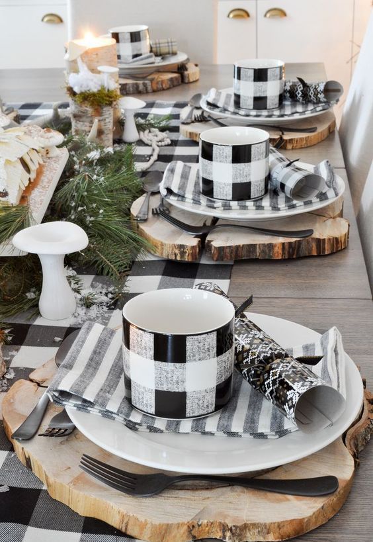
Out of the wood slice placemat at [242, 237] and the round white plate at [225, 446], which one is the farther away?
wood slice placemat
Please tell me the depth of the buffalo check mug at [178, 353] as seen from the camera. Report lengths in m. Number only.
0.878
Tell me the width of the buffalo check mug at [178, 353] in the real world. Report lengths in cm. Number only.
9.5
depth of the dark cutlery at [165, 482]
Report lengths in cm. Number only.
86.2
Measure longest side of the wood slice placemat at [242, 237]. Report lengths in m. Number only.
0.265
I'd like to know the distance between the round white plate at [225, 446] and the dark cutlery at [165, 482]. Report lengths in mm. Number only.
64
